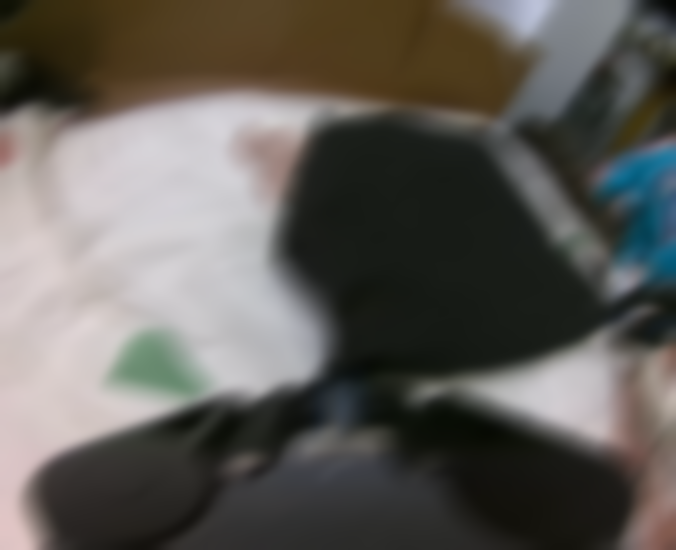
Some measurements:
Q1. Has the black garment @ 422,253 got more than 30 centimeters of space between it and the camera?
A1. no

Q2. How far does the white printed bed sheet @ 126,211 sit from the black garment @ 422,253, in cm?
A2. Around 22 centimeters.

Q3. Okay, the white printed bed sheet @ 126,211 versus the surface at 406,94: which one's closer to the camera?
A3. The white printed bed sheet @ 126,211, by the look of it.

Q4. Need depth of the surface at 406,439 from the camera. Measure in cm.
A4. Somewhere near 7 centimeters.

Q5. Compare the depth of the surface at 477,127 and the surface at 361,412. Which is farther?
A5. The surface at 477,127, it's more distant.

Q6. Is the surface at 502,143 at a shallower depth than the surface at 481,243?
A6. no

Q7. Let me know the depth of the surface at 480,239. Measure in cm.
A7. The depth is 25 centimeters.

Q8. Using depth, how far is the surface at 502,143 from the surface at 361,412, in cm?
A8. Around 54 centimeters.

